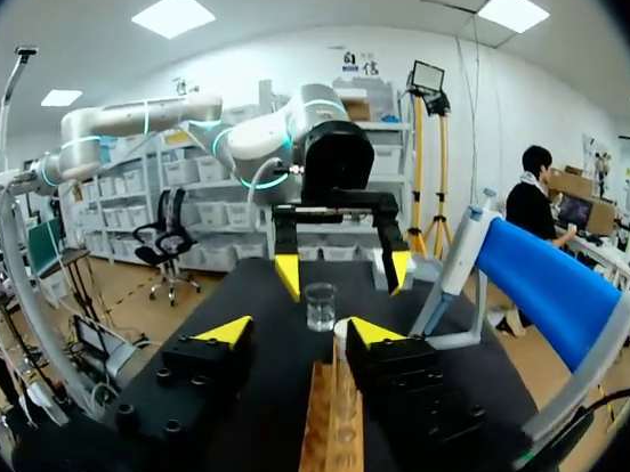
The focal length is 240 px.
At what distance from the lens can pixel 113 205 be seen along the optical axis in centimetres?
252.3

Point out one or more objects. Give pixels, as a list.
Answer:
- rack (331,452)
- tube (342,368)

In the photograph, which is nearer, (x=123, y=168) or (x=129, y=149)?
(x=129, y=149)

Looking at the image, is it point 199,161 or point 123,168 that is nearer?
point 199,161

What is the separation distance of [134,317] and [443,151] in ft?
9.683

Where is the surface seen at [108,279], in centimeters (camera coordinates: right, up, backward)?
(-246.1, -54.5, -207.3)

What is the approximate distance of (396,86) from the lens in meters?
1.964

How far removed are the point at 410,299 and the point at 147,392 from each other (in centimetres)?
59.8

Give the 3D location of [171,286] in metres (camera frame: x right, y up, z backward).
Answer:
(-1.267, -0.459, -1.839)

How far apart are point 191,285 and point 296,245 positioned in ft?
7.421

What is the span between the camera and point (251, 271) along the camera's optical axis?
73.4cm

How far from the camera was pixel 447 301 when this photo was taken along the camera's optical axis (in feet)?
0.942

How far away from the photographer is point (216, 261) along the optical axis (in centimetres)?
215.8

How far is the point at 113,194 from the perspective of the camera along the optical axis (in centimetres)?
220.1

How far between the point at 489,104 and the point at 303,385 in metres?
2.989

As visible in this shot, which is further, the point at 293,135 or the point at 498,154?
the point at 498,154

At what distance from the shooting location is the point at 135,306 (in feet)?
5.481

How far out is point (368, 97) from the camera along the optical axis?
2.039m
